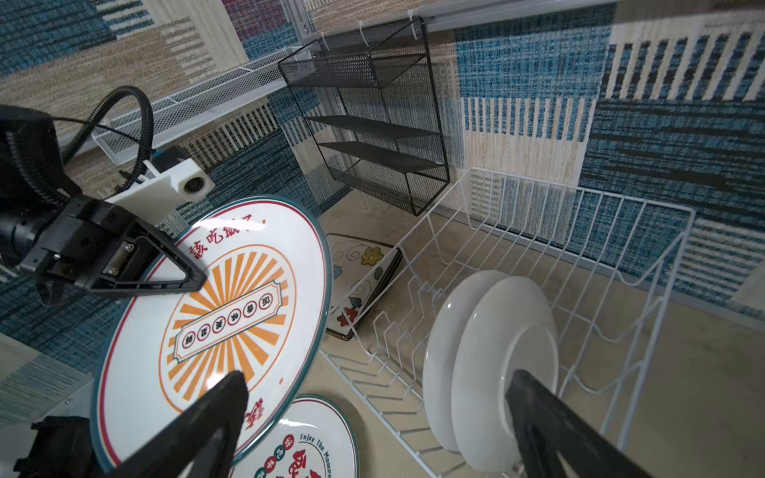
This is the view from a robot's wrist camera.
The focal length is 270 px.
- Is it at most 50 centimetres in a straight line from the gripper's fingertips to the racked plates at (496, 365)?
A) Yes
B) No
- A
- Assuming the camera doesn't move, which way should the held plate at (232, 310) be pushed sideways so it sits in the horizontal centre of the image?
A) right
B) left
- A
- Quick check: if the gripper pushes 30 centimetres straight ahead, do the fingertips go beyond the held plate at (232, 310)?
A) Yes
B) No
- A
